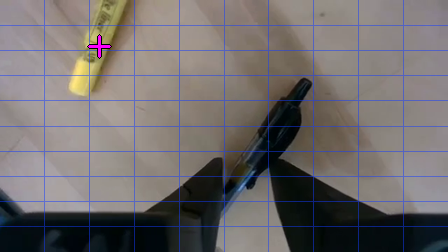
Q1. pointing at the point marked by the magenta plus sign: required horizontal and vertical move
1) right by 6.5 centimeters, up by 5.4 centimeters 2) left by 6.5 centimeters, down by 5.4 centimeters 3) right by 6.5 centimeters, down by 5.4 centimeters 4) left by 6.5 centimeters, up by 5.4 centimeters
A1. 4

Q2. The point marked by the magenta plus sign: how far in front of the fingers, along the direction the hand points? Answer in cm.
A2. 0.8 centimeters

